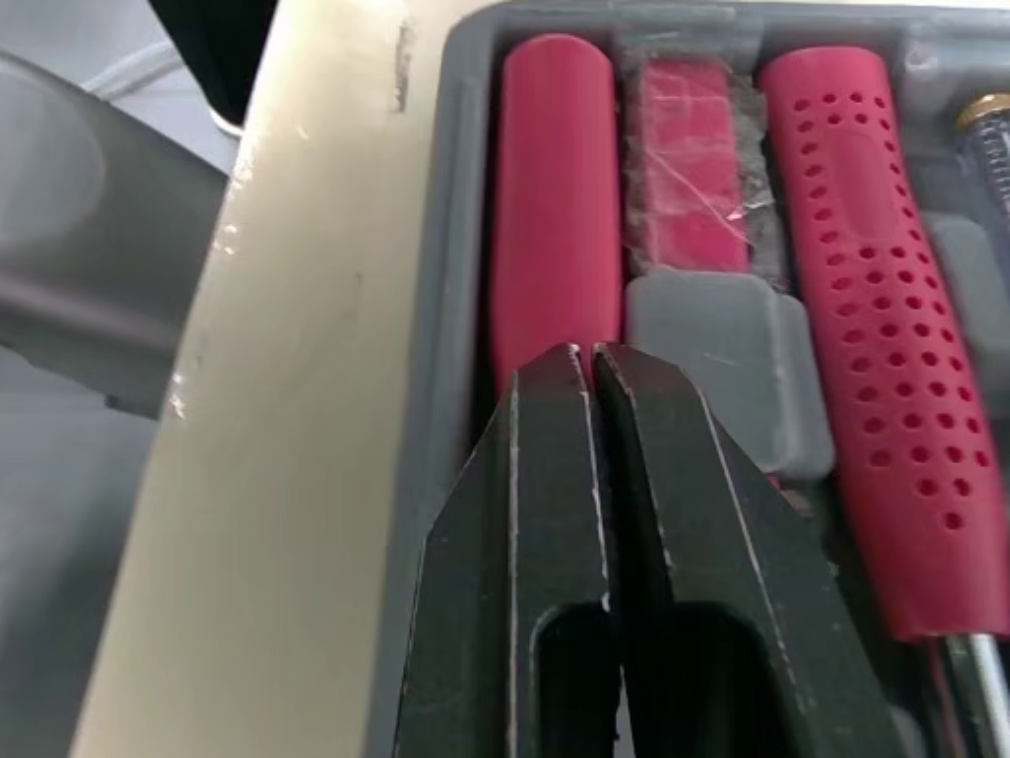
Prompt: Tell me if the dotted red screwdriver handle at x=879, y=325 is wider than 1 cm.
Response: Yep.

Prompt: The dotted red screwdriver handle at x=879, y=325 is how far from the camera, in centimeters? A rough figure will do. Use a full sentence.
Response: The camera is separated from the dotted red screwdriver handle at x=879, y=325 by 11 cm.

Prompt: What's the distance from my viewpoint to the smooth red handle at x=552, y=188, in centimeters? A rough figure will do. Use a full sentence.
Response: The depth of the smooth red handle at x=552, y=188 is 12 cm.

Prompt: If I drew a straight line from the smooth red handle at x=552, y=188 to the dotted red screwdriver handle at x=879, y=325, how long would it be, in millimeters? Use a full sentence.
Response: The smooth red handle at x=552, y=188 and the dotted red screwdriver handle at x=879, y=325 are 52 mm apart.

